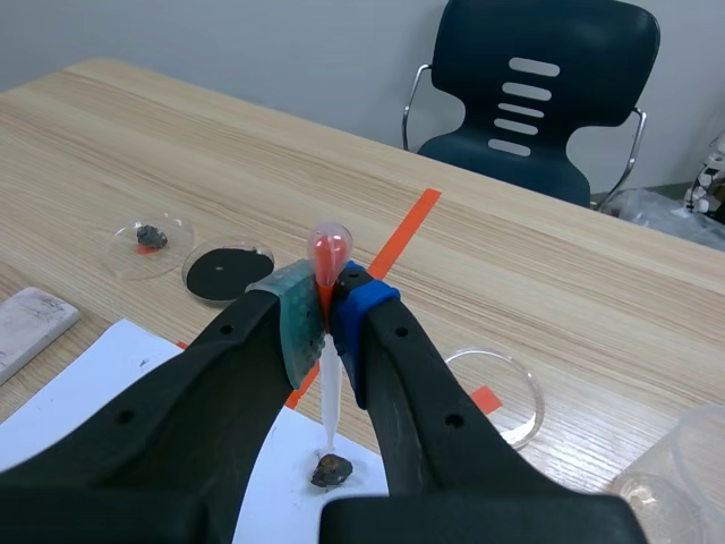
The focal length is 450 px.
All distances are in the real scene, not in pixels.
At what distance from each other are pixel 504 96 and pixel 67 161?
0.893 meters

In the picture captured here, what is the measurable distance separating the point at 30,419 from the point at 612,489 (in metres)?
0.437

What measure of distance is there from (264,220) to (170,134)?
0.765ft

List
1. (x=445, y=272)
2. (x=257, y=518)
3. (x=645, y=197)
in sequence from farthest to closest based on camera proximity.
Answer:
1. (x=645, y=197)
2. (x=445, y=272)
3. (x=257, y=518)

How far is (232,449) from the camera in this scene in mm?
80

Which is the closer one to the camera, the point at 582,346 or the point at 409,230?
the point at 582,346

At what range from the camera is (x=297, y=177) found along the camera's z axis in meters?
0.553

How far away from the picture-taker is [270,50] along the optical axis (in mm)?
1109

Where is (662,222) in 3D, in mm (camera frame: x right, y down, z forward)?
(954, -153, 1429)

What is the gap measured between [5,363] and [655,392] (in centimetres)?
53.8

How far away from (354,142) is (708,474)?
51.5 cm

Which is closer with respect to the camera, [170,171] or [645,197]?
[170,171]

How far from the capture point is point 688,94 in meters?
1.367

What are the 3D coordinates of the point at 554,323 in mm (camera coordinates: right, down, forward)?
(174, 51, 414)

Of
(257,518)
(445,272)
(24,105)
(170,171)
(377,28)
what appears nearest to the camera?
(257,518)

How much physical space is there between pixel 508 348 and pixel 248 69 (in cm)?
105.1

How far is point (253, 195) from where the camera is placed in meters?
0.527

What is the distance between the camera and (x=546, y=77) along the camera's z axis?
38.08 inches

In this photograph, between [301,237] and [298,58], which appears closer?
[301,237]

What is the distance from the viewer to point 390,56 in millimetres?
1113

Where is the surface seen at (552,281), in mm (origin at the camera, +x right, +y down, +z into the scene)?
(186, 12, 449)

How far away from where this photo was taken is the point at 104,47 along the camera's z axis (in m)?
1.101

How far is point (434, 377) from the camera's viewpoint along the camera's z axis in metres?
0.070
